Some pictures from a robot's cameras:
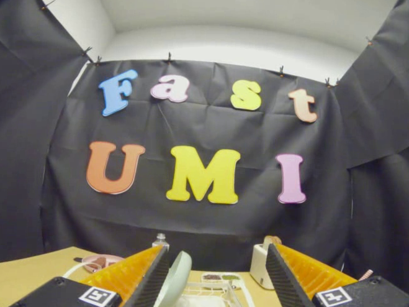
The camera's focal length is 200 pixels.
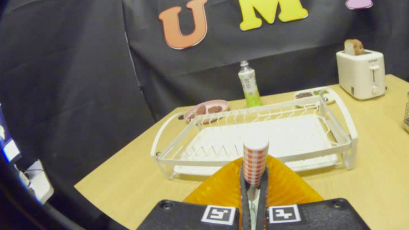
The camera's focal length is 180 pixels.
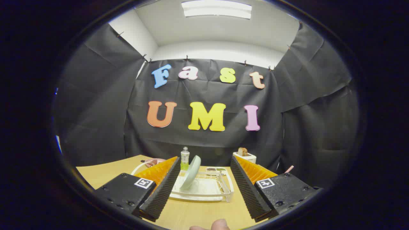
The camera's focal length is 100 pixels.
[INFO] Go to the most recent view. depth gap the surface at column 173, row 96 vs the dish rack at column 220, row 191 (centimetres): 66
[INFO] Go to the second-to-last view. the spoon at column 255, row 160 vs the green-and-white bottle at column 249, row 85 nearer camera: spoon
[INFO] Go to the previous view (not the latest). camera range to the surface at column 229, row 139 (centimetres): 50
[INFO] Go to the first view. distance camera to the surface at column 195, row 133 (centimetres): 103
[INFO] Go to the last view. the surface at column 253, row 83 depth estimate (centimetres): 105
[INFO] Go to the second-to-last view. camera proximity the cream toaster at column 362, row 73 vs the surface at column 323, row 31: cream toaster at column 362, row 73
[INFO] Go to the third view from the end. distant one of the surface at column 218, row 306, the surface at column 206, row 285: surface at column 206, row 285
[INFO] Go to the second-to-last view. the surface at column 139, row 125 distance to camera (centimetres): 113
